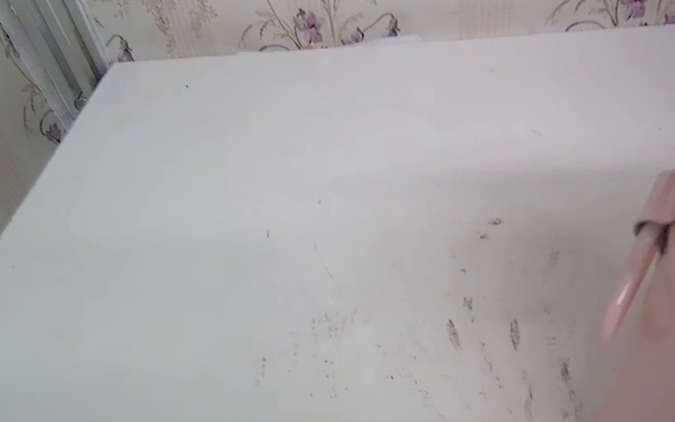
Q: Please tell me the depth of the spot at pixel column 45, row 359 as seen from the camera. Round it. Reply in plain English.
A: It's about 0.26 m away.
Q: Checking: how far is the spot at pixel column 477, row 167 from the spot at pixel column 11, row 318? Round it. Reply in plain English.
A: Approximately 0.25 m.
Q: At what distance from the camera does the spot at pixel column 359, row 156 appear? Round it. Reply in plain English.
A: 0.33 m from the camera.
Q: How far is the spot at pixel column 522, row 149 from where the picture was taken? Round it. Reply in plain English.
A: 0.31 m, roughly.
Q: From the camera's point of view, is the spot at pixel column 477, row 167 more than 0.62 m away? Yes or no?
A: No.
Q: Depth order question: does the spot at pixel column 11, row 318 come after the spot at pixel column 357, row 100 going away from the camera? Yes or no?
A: No.
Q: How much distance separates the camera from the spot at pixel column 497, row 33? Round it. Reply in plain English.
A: Somewhere near 0.42 m.
